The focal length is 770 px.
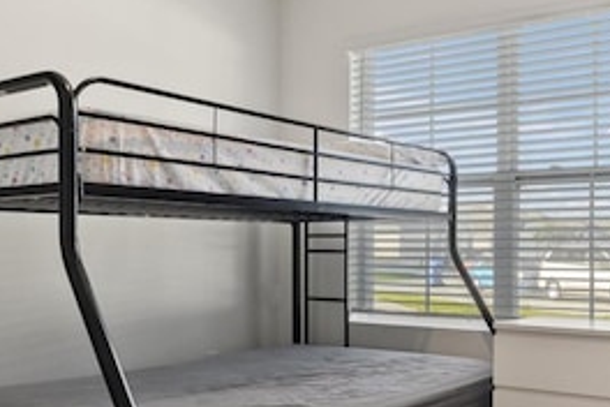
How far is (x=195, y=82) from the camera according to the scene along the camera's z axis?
3.86m

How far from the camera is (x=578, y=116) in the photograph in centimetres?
320

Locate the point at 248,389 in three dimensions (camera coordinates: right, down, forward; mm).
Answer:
(-177, 620, 2581)

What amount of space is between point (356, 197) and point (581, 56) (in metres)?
1.22

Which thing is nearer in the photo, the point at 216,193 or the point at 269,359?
the point at 216,193

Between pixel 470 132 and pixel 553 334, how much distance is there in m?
1.24

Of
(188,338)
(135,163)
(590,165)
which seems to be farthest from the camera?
(188,338)

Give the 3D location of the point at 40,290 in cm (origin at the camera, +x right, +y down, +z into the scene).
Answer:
(-102, 35, 325)

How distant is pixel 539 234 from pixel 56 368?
6.85 feet

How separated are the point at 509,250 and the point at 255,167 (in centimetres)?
149

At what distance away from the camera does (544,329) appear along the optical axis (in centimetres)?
262

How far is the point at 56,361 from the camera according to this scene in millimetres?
3268

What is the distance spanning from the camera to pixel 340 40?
4036 mm

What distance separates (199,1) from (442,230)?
1607 mm

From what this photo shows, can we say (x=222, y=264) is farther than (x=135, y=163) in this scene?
Yes

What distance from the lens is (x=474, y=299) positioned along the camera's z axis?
326cm

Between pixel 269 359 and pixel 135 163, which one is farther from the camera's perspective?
pixel 269 359

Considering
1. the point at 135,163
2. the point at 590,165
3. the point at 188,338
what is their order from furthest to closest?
1. the point at 188,338
2. the point at 590,165
3. the point at 135,163

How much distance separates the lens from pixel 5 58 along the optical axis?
3.20m

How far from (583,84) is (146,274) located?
6.89 ft

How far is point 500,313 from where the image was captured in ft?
11.1

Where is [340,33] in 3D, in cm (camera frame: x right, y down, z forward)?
(20, -87, 404)

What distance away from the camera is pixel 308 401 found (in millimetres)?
2379
